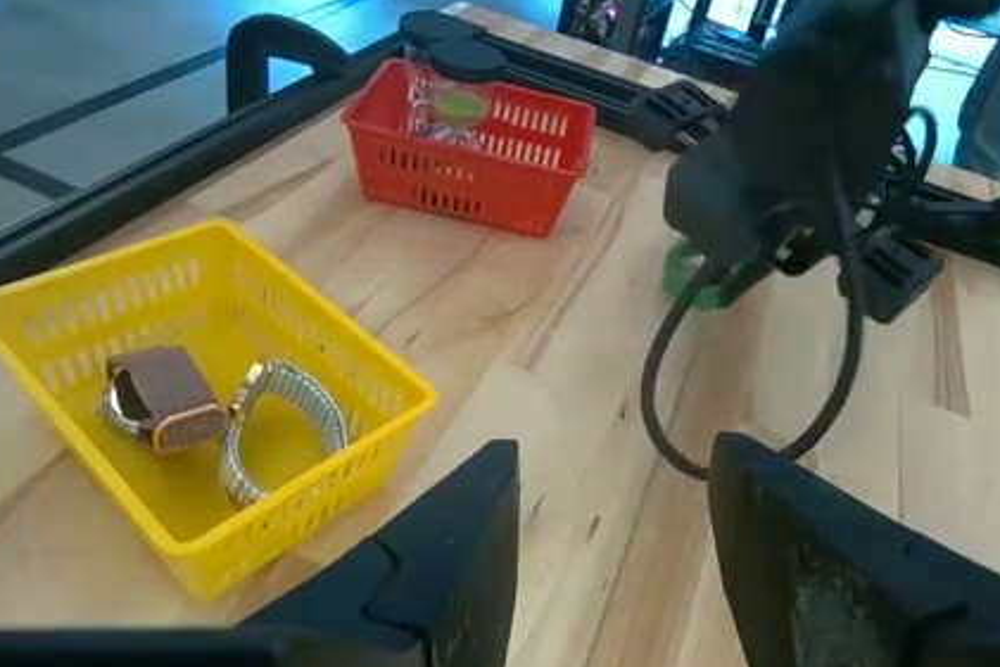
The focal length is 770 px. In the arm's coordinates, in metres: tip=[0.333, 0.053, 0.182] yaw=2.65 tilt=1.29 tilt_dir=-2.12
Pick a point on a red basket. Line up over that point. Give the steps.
Red basket: pixel (504, 183)
Going straight down, the gripper lands: below the image
Error right in the image ≈ -0.017 m
Error up in the image ≈ 0.364 m
Image right, in the arm's axes = (cos(yaw), sin(yaw)) = (cos(2.65), sin(2.65)) = (-0.882, 0.472)
Image up, in the arm's axes = (-sin(yaw), cos(yaw)) = (-0.472, -0.882)
Move = error right × image right + error up × image up = -0.017 × (-0.882, 0.472) + 0.364 × (-0.472, -0.882) = (-0.157, -0.329) m
New position = tip + move = (0.333, 0.053) + (-0.157, -0.329) = (0.176, -0.276) m
Length of the move = √((-0.157)² + (-0.329)²) = 0.365 m
Lined up already (within 0.02 m)? 0.365 ≥ 0.02, so no
